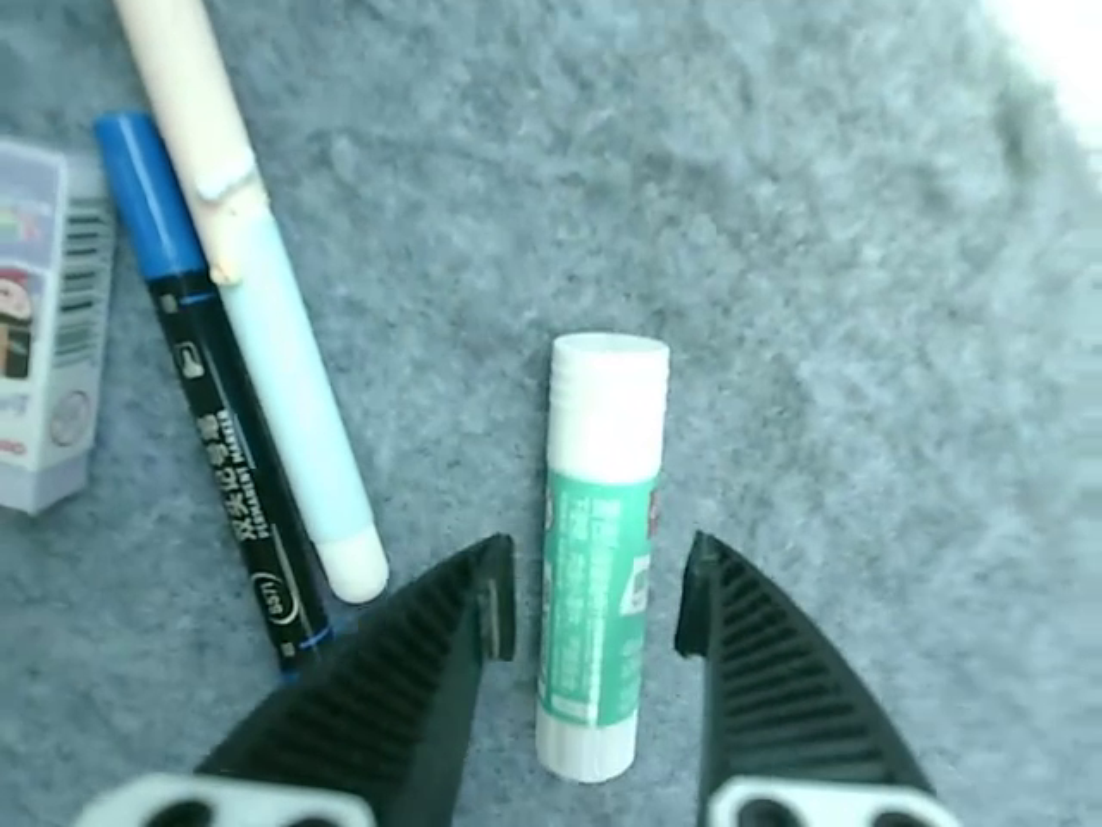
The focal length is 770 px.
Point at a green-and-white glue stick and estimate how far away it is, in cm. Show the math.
Pixel: (603, 552)
Edge pixels: (543, 555), (650, 560)
Span in pixels = √((650 - 543)² + (560 - 555)²) = 107 px
Real span ≈ 1.9 cm
Depth = focal length × real span / span in pixels = 770 × 1.9 / 107 = 13.7 cm
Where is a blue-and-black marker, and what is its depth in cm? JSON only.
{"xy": [216, 431], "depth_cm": 13.4}
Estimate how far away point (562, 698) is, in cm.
14.5
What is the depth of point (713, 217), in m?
0.134
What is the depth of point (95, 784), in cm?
16.6
